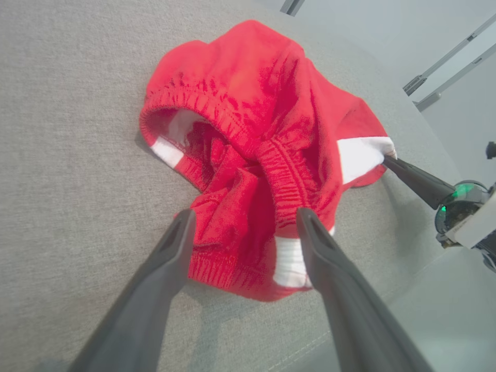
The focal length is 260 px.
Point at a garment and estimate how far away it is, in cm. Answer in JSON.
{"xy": [274, 141], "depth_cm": 14.0}
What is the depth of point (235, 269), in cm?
13.4
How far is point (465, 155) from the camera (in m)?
1.12
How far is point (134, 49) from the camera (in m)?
0.20
